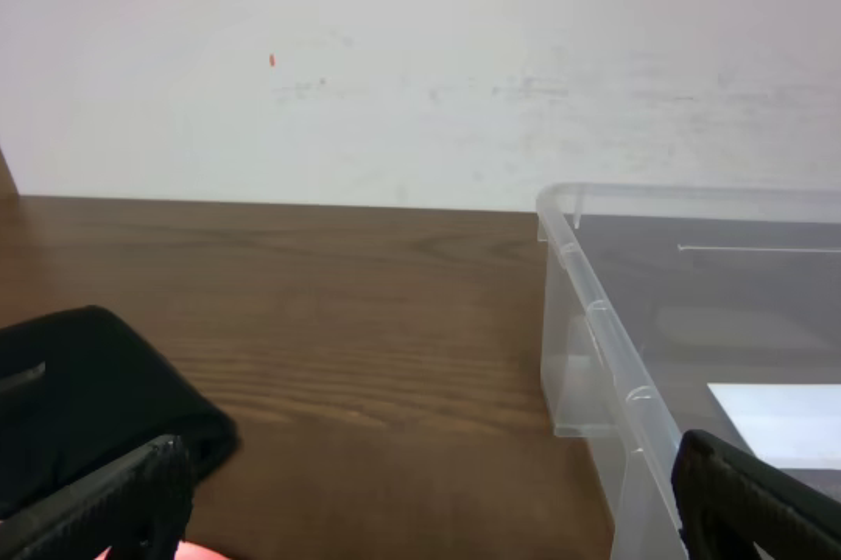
The container at (721, 285) - right of the hand or not? True or false? Answer: true
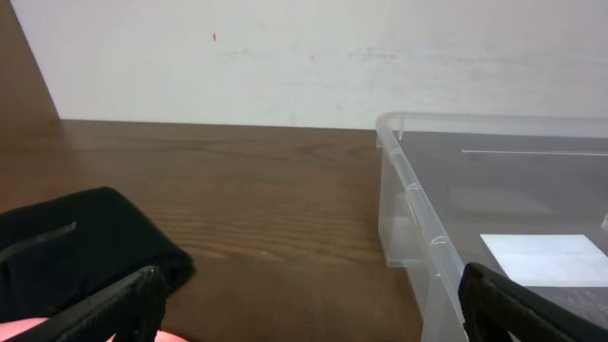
The container at (492, 177) - right of the hand or not? True or false? Answer: true
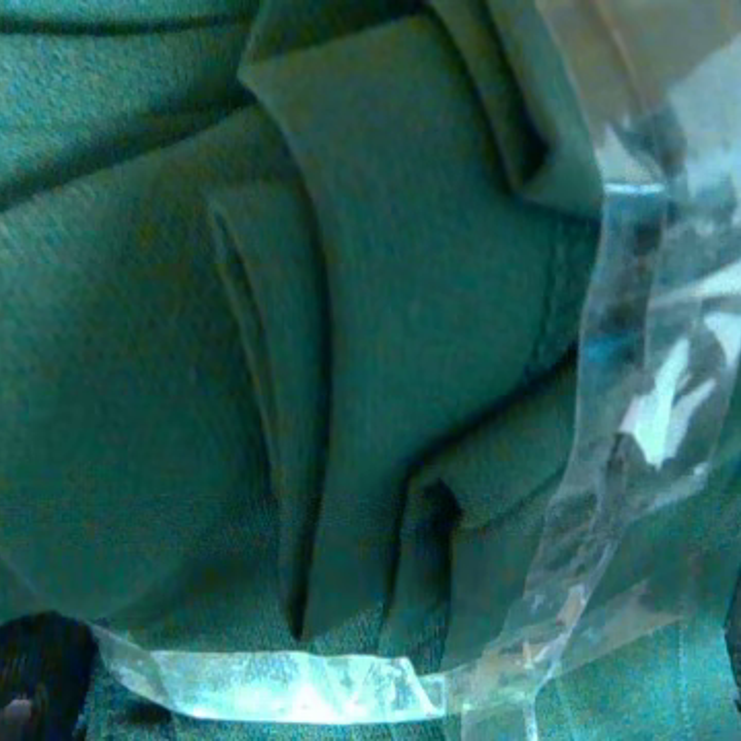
The green garment at (46, 132) - right of the hand or not? True or false? Answer: false
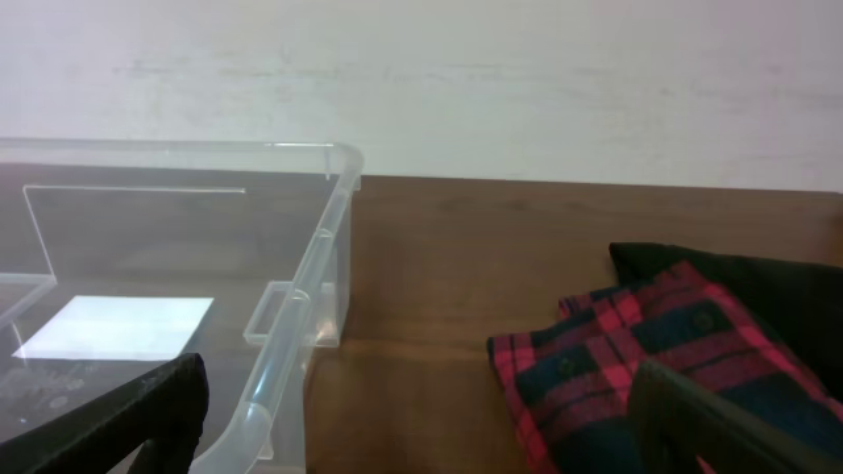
The container at (150, 221) - right of the hand or not? True or false? Answer: false
